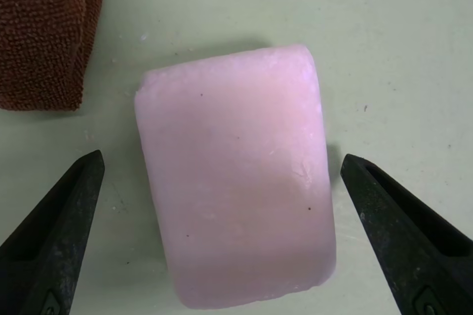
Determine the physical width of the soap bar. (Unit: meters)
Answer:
Approximately 0.059 m.
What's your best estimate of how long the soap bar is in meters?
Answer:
It's about 0.084 m long.
